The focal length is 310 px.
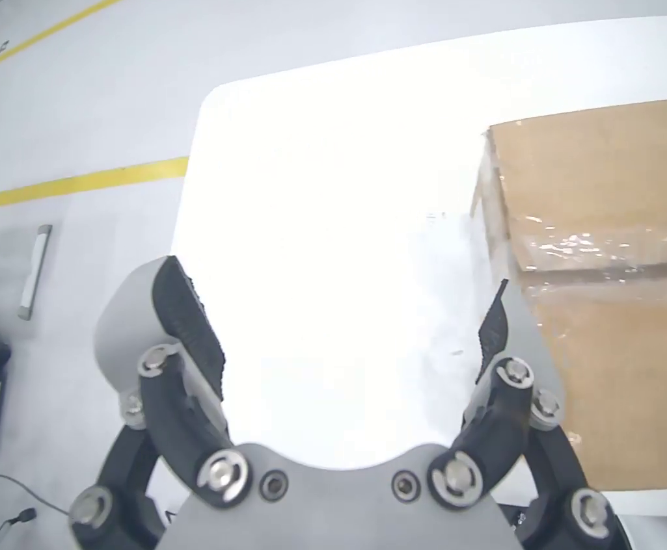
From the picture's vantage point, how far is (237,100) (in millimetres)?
530

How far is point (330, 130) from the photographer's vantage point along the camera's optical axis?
460mm

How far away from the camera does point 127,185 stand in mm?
1448

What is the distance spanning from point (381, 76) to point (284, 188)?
0.224 metres

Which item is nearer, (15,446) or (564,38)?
(564,38)

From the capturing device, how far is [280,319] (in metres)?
0.422

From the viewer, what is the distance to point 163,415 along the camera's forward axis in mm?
74

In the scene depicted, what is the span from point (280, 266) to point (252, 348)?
118 mm

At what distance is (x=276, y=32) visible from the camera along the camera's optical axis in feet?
4.519

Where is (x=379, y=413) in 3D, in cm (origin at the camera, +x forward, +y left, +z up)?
(36.0, -5.4, -16.0)

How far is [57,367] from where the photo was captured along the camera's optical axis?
1.343 meters

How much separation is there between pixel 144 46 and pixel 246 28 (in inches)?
26.34

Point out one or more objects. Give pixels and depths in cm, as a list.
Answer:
- box (641, 285): 17.1 cm

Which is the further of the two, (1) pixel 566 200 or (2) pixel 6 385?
(2) pixel 6 385

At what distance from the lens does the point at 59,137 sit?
67.04 inches

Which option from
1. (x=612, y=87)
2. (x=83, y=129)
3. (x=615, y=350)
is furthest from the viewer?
(x=83, y=129)

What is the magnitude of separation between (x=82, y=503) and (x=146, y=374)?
0.030 metres

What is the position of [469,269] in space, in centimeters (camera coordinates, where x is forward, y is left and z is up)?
(36.1, -16.1, 0.6)
